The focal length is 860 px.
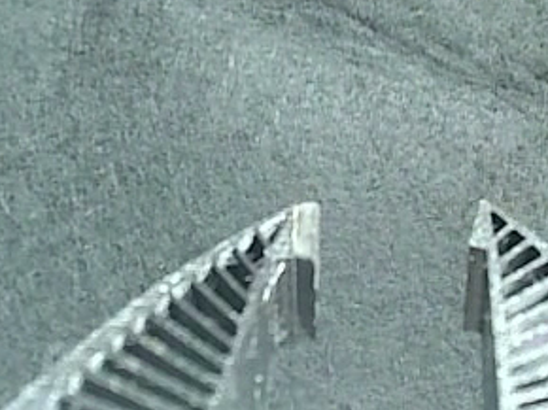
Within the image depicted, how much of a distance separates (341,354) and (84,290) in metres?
0.050

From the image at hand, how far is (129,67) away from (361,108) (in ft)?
0.164

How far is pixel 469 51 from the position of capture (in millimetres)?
192

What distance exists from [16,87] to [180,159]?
36 mm

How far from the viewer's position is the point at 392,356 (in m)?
0.170

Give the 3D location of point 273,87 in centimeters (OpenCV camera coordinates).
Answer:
(0.0, -2.5, 18.5)

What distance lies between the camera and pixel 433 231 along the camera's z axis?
7.05 inches

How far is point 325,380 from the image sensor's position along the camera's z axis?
16.8 centimetres

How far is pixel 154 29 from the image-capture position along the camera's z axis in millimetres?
186

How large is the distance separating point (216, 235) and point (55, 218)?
0.100 feet

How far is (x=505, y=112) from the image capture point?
0.620ft

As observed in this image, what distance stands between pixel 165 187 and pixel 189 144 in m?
0.010

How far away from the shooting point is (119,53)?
0.603 feet

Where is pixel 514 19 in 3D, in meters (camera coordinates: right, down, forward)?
(0.057, -0.044, 0.196)

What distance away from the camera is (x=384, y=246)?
177 mm

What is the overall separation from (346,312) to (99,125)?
63 millimetres

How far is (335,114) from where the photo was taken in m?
0.184

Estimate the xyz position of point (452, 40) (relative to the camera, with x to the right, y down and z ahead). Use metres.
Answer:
(0.041, -0.038, 0.192)
